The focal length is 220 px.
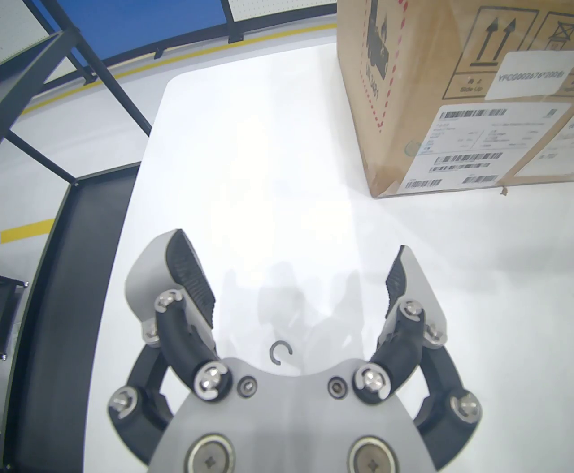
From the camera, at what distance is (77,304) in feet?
1.569

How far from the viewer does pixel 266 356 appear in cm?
17.2

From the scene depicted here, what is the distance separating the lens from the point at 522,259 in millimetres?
177

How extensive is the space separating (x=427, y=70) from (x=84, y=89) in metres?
2.860

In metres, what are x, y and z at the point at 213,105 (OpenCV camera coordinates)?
(-0.125, -0.206, 0.329)

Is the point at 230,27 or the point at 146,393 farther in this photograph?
the point at 230,27

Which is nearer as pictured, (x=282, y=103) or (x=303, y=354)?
(x=303, y=354)

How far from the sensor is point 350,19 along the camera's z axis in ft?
0.717

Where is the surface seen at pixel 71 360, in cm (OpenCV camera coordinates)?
(-47.2, 26.4, 41.7)

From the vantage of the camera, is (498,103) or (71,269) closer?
(498,103)

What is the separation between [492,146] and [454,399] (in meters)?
0.190

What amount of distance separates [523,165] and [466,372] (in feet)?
0.619

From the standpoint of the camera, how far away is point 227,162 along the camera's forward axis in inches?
10.71

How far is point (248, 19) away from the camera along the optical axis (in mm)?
1723

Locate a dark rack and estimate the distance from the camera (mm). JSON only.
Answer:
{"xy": [58, 313], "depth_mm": 474}

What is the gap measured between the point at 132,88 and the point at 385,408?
2.448 metres

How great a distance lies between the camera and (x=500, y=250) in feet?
0.602

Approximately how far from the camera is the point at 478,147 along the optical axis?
16.1 centimetres
